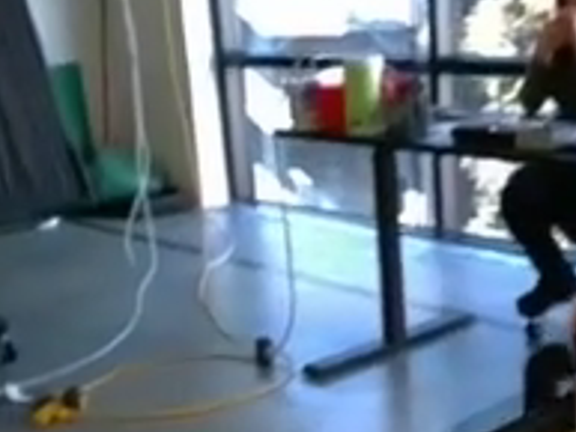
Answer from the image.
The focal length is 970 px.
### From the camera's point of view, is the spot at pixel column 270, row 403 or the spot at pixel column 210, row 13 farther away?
spot at pixel column 210, row 13

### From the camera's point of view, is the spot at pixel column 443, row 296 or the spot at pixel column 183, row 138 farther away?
spot at pixel column 183, row 138

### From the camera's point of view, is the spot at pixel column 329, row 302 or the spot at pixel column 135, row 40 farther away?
spot at pixel column 135, row 40

